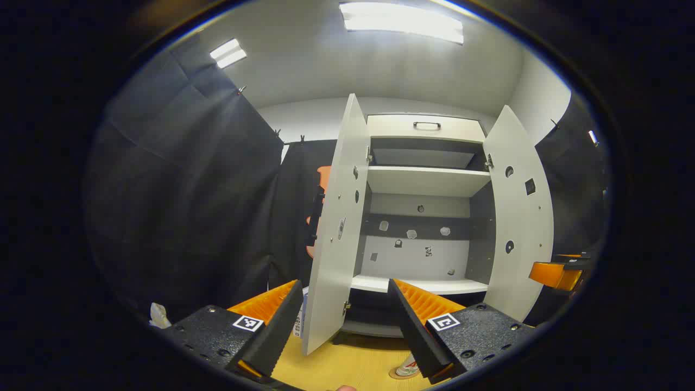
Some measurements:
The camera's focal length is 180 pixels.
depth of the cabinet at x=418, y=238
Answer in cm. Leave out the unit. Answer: 74.0
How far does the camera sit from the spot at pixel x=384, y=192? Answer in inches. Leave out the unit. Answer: 33.3
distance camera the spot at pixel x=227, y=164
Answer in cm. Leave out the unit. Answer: 70.9
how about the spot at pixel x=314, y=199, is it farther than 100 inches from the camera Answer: no
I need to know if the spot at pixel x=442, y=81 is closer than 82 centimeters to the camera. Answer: no
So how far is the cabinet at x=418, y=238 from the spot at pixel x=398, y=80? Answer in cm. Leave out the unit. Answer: 186.6
